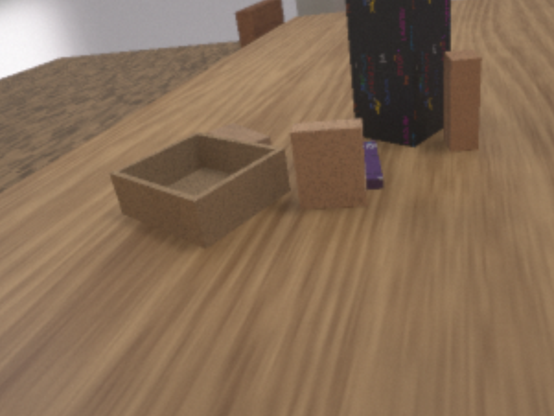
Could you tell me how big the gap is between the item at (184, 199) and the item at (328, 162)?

0.7 inches

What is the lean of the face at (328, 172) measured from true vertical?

0 deg

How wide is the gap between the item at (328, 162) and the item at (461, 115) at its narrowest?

4.0 inches

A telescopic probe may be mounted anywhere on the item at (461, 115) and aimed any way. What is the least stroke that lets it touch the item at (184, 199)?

5.7 inches

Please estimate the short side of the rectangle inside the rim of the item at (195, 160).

3.4 inches

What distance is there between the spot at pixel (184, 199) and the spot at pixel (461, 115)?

9.5 inches

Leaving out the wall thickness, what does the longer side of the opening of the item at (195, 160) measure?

3.8 inches

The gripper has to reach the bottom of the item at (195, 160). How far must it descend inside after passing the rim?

1.3 inches

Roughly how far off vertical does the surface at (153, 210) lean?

0 deg

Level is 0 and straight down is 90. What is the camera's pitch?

29 deg

